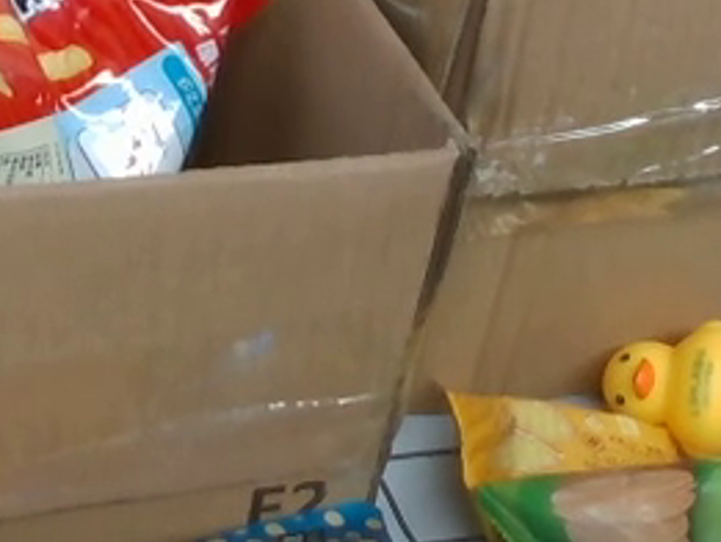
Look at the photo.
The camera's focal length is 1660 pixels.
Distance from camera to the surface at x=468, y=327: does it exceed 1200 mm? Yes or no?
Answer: No
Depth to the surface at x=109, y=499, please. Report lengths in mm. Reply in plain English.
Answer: In camera coordinates, the surface at x=109, y=499 has a depth of 471 mm.
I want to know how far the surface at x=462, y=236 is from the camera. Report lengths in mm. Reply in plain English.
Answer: The distance between the lens and the surface at x=462, y=236 is 530 mm.
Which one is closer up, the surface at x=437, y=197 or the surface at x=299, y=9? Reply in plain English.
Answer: Looking at the surface at x=437, y=197 and the surface at x=299, y=9, the camera sits closer to the surface at x=437, y=197.
